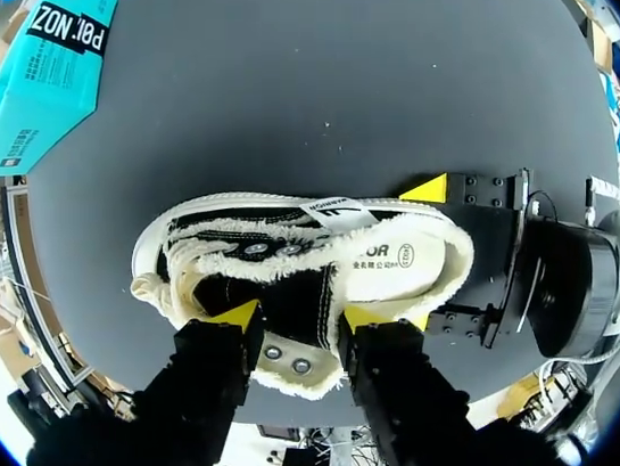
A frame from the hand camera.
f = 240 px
- what depth is the surface at 448,226 at
Use cm. Round it. Digits only.
= 13
- Please report the distance between the lens and the surface at 465,135. Use cm. Round it. Digits only.
= 16
- Estimate depth: the surface at 393,19. Use cm. Round it. Digits only.
= 14
- How far back from the lens is the surface at 278,357 (cm)? Round it. Digits only.
= 12
